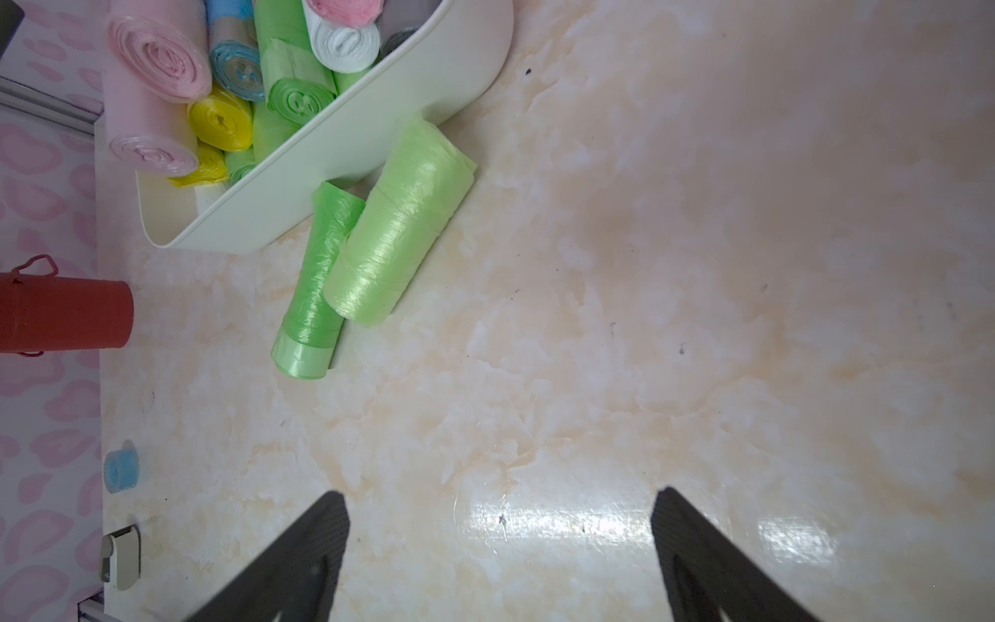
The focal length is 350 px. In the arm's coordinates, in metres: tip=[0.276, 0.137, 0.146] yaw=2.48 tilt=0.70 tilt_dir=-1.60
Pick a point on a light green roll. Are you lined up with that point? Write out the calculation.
Light green roll: pixel (420, 191)
Going straight down, the gripper lands at: (593, 418)
Error right in the image ≈ -0.097 m
Error up in the image ≈ 0.134 m
Image right, in the arm's axes = (cos(yaw), sin(yaw)) = (cos(2.48), sin(2.48)) = (-0.789, 0.614)
Image up, in the arm's axes = (-sin(yaw), cos(yaw)) = (-0.614, -0.789)
Move = error right × image right + error up × image up = -0.097 × (-0.789, 0.614) + 0.134 × (-0.614, -0.789) = (-0.006, -0.165) m
New position = tip + move = (0.276, 0.137) + (-0.006, -0.165) = (0.270, -0.028) m
Length of the move = √((-0.006)² + (-0.165)²) = 0.165 m
Lined up (within 0.02 m)? 0.165 ≥ 0.02, so no
